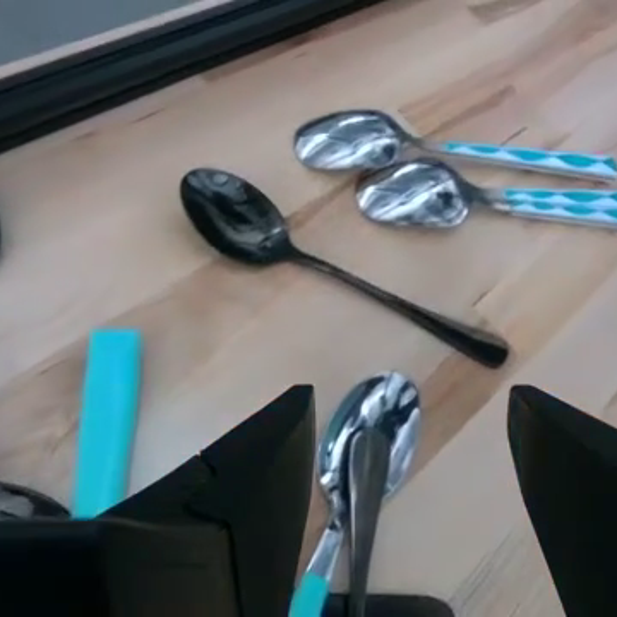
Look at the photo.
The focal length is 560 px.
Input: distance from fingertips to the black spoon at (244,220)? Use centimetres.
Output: 16.1cm away.
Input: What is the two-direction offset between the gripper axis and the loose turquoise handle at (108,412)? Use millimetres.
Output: It's 103mm left and 47mm down.
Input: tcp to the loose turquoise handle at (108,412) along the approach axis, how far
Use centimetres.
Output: Roughly 8.0cm.
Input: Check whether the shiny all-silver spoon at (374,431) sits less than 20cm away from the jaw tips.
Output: Yes.
